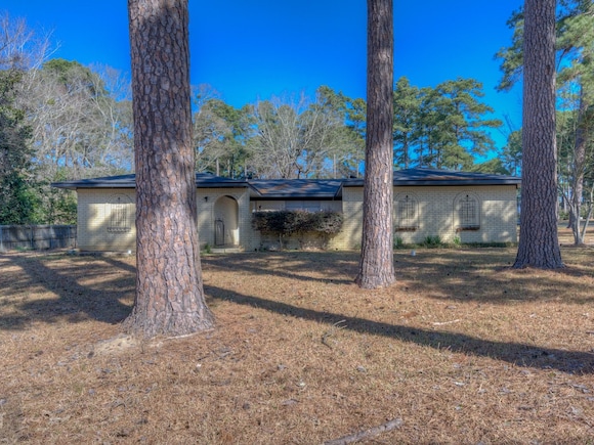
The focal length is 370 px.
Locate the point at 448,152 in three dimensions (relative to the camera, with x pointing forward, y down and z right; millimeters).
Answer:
(31267, -5874, 12725)

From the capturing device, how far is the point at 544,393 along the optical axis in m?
2.55

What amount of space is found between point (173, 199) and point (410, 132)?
31.9 m

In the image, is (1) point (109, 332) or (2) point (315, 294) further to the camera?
(2) point (315, 294)

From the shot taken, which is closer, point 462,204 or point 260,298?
point 260,298

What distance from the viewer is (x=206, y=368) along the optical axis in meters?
3.08

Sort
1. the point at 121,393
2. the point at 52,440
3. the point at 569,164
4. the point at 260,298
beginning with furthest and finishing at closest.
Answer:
the point at 569,164
the point at 260,298
the point at 121,393
the point at 52,440

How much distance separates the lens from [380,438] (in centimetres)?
207

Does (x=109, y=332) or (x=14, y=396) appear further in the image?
(x=109, y=332)

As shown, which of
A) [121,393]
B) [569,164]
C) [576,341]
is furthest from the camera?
[569,164]

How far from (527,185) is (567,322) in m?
3.67

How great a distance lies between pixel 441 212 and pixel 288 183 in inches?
300

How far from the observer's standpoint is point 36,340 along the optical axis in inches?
159

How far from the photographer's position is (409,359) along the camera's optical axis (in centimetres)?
322

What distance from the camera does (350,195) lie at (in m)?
15.6

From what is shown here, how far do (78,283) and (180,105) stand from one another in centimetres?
526

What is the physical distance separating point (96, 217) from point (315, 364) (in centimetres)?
1461

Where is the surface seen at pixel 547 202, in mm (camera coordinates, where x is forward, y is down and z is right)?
(6833, -376, 4590)

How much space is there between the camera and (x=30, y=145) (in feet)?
71.6

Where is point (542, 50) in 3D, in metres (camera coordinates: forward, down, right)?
(7.10, -3.28, 4.67)

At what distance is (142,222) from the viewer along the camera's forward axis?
12.8 ft

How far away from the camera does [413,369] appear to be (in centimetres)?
300

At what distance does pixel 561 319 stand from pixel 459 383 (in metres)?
2.42
